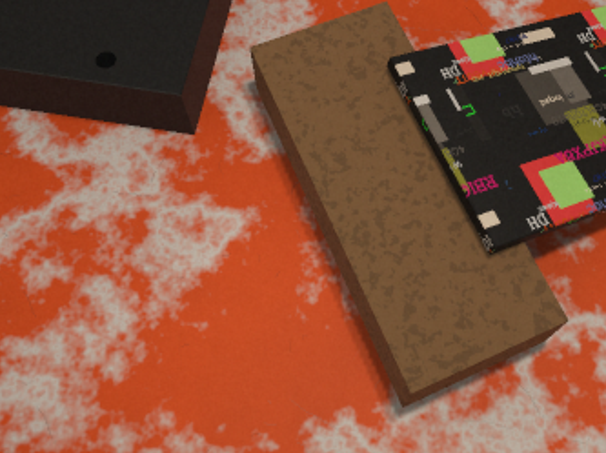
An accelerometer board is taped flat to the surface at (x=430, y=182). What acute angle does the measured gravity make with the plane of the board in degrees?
90 degrees
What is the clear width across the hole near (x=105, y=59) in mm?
7 mm
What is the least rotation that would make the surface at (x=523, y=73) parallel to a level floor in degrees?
10 degrees
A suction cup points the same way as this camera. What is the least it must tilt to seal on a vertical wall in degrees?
68 degrees
